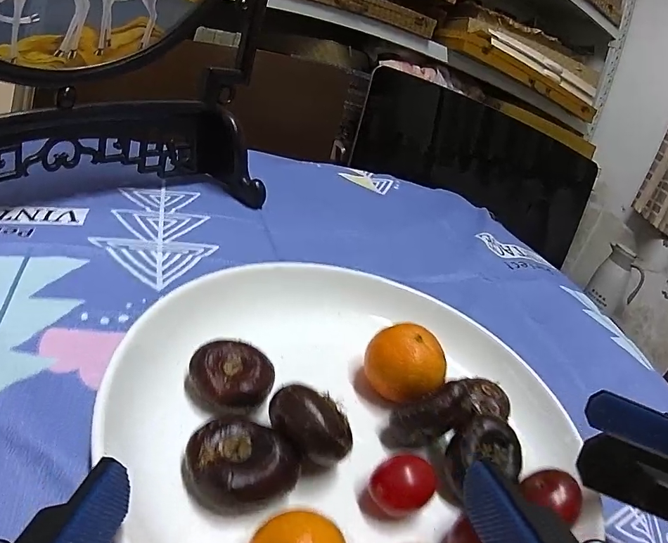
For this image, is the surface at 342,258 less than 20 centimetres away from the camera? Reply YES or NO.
NO

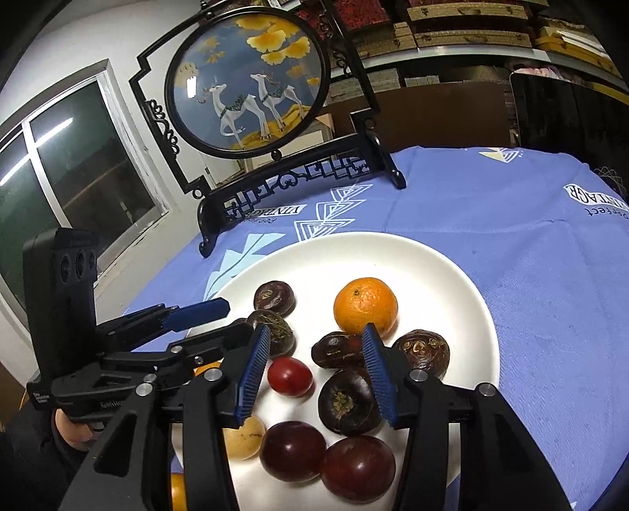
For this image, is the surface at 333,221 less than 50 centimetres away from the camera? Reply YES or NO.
YES

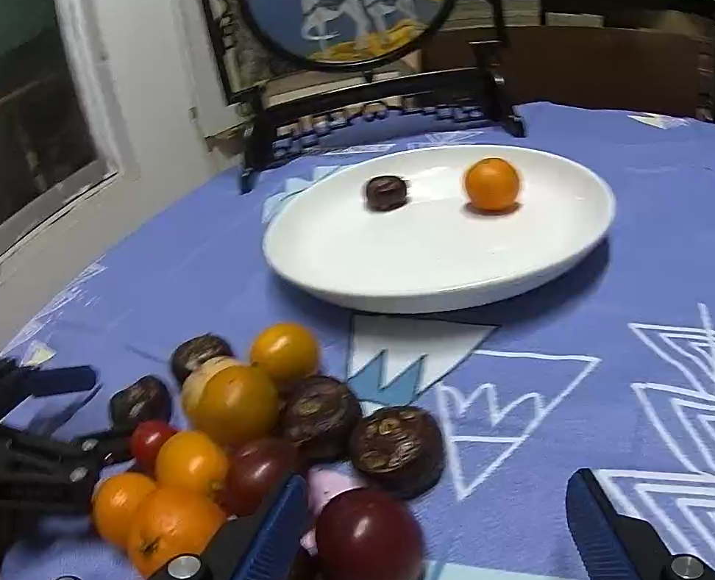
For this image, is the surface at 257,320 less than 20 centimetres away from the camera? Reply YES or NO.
NO

